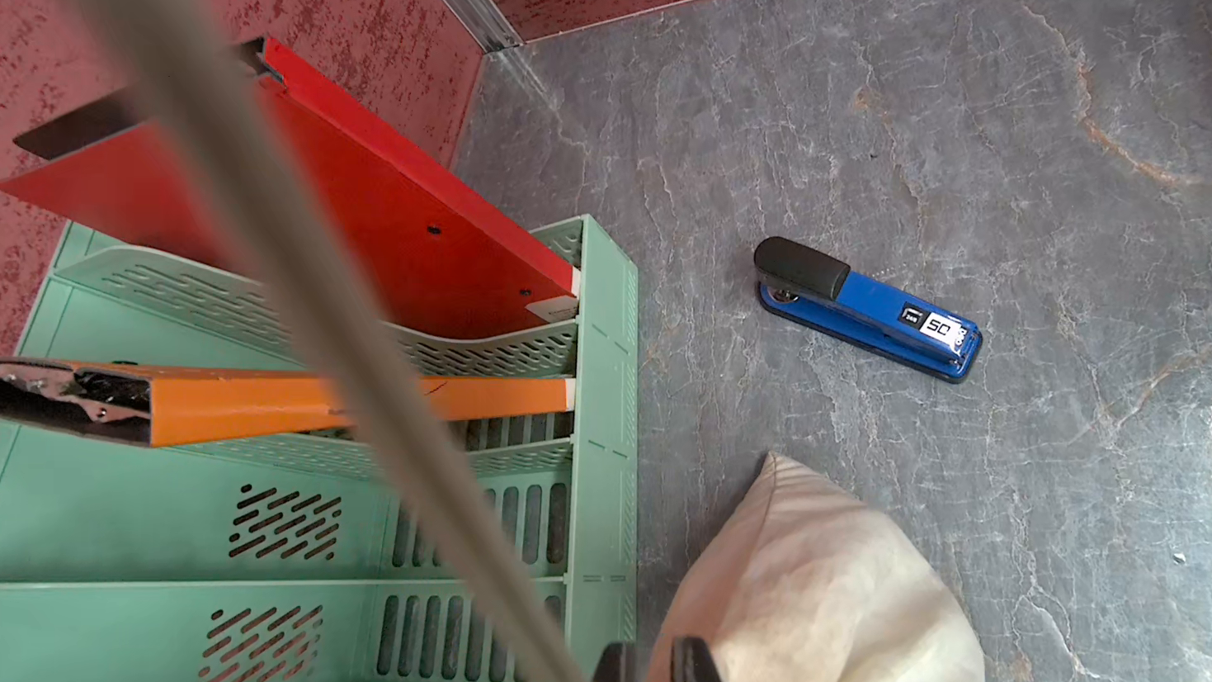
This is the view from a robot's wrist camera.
> Which lies at the greater depth: the orange folder at column 120, row 402 or the red folder at column 466, row 278?
the red folder
> Length of the blue stapler? A rough figure will do.
146 millimetres
